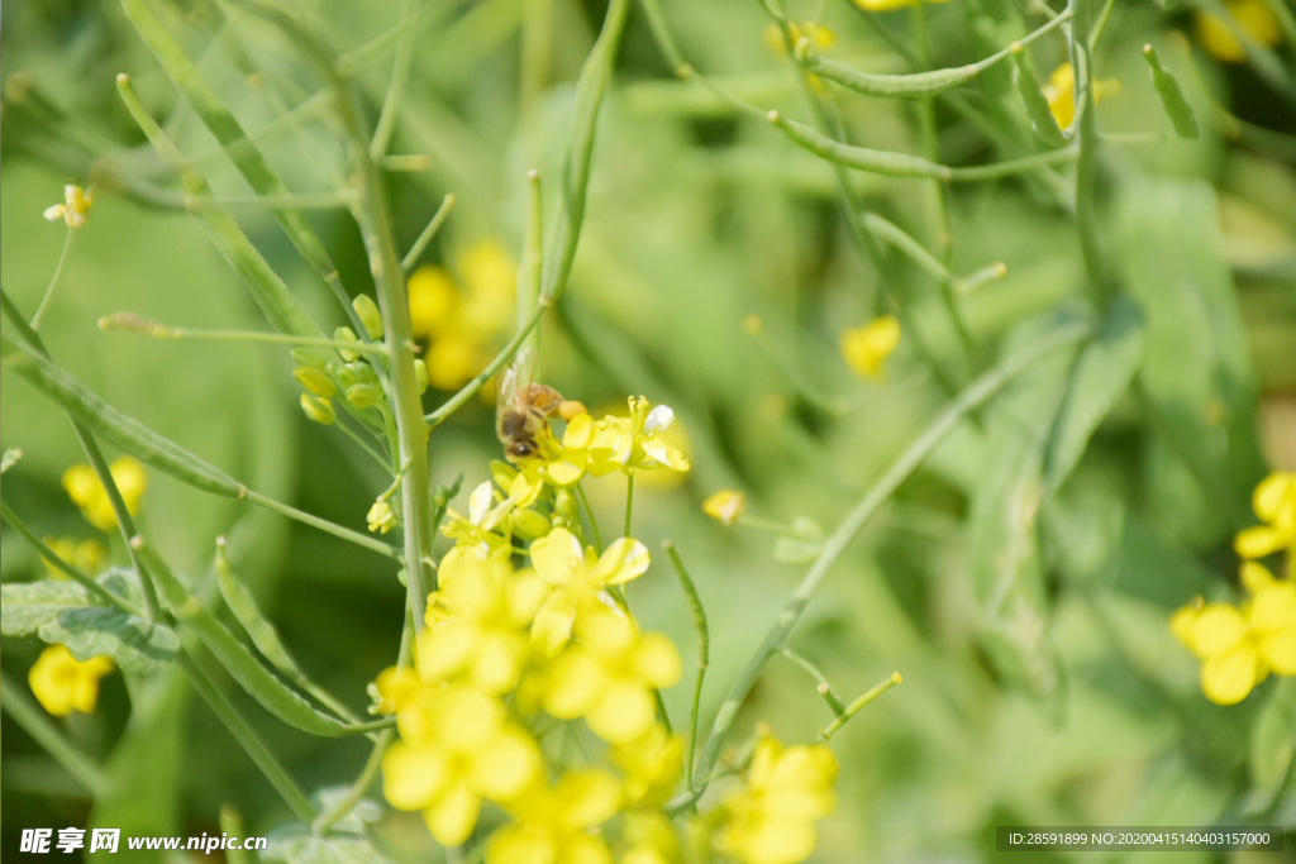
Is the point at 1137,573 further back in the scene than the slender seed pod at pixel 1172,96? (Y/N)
Y

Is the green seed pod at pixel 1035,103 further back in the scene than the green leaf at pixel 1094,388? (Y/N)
N

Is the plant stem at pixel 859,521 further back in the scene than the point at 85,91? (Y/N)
N

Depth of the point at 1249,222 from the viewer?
It's roughly 55.9 centimetres from the lens.

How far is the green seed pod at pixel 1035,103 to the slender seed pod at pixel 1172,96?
Roughly 2.9 centimetres.

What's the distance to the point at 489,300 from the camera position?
It's roughly 56.3 centimetres from the lens.

